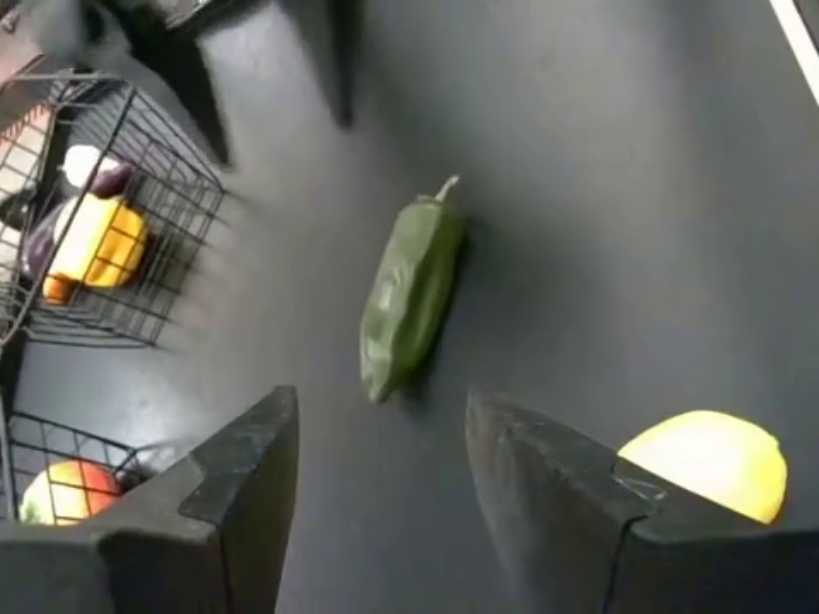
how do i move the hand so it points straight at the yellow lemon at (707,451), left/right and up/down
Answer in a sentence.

Centering the claw on the yellow lemon at (707,451) means moving it 13.2 cm right and 6.6 cm down.

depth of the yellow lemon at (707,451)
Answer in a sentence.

The yellow lemon at (707,451) appears at a camera distance of 20.9 cm.

